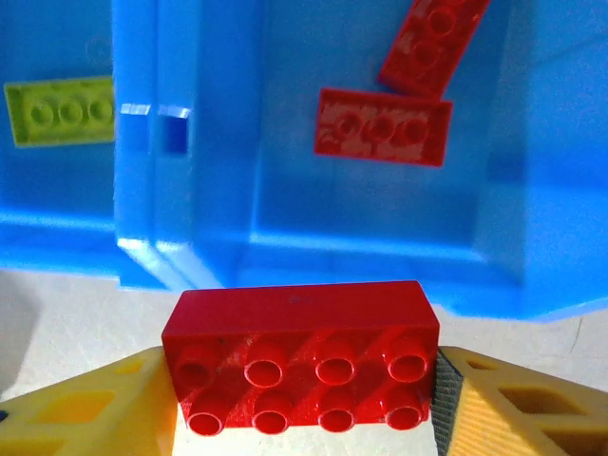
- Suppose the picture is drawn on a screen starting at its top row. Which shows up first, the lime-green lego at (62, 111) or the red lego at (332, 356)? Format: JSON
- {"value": "the lime-green lego"}
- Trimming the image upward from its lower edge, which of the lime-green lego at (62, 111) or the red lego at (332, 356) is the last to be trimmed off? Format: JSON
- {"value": "the lime-green lego"}
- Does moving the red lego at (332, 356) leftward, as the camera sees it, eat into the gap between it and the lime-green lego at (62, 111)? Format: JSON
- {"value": "yes"}
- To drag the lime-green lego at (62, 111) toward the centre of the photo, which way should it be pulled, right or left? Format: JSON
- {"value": "right"}
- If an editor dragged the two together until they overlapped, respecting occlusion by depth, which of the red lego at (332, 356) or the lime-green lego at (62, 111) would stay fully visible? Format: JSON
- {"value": "the red lego"}
